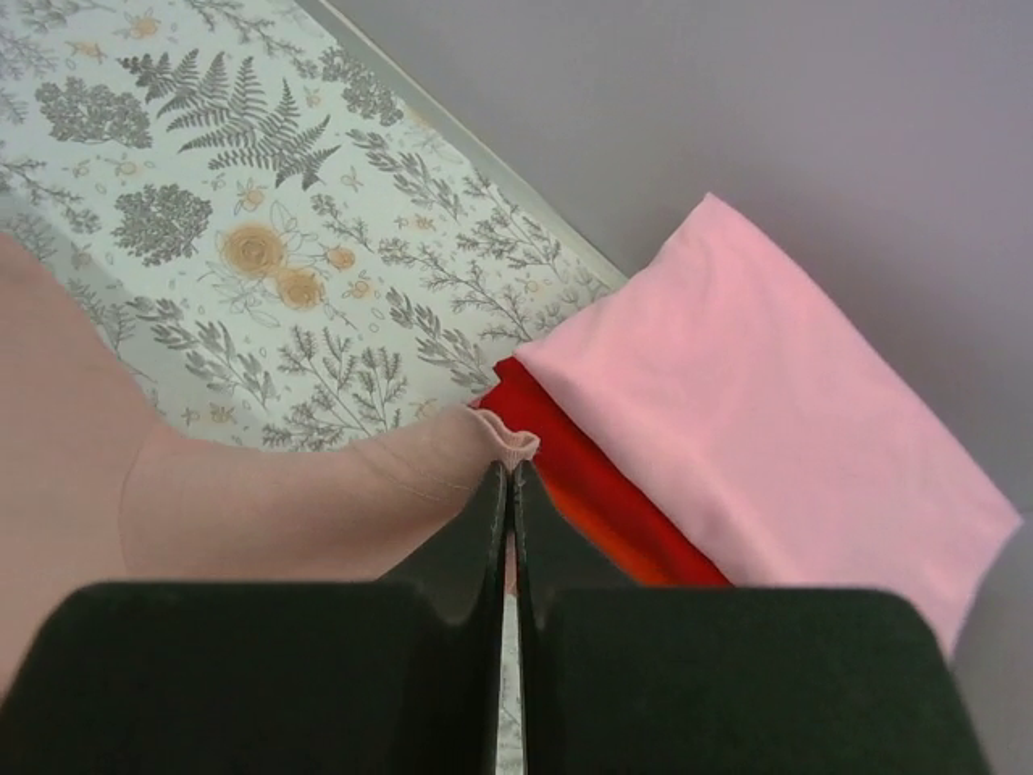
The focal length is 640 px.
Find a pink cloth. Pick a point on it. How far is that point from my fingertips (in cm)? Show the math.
Where the fingertips would meet: pixel (511, 476), depth ≈ 14.9 cm
Pink cloth: pixel (719, 378), depth ≈ 32.1 cm
Forward = object depth − fingertip depth = 32.1 − 14.9 = 17.2 cm
Right of the fingertips ≈ 10.4 cm
Down from the fingertips ≈ -2.7 cm
Distance = √(forward² + right² + down²) = √(17.2² + 10.4² + (-2.7)²) = 20.3 cm
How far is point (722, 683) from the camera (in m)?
0.031
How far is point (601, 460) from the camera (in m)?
0.313
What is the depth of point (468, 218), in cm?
49.4
